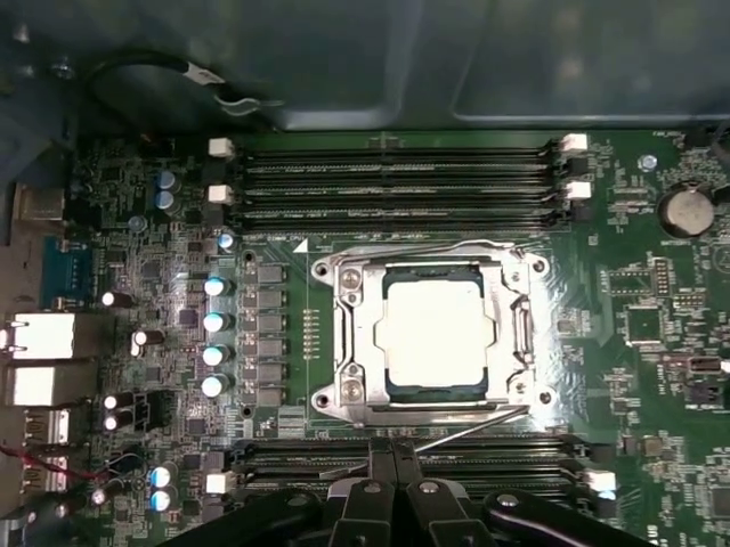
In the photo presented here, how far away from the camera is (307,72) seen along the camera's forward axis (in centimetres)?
16.4

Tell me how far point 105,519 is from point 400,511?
0.471 feet

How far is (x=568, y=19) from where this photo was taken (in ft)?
0.440

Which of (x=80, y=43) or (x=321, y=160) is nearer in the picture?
(x=80, y=43)

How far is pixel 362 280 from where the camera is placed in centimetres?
19.1

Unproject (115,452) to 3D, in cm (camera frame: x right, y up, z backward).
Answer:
(-9.9, -6.9, -17.7)

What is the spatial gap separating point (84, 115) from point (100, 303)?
78 millimetres

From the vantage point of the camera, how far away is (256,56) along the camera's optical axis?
6.05 inches

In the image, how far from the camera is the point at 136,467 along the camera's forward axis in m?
0.185

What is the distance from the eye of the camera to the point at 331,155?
19.9 centimetres

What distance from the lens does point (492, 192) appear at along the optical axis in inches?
7.82

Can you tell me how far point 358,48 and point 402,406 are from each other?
0.135 m

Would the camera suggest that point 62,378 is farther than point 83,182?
No

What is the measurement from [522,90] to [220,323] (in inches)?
5.99

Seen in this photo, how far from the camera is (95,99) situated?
160 mm

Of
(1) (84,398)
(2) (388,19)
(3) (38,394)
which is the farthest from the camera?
(1) (84,398)

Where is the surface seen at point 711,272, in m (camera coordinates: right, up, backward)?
(0.153, 0.003, -0.197)
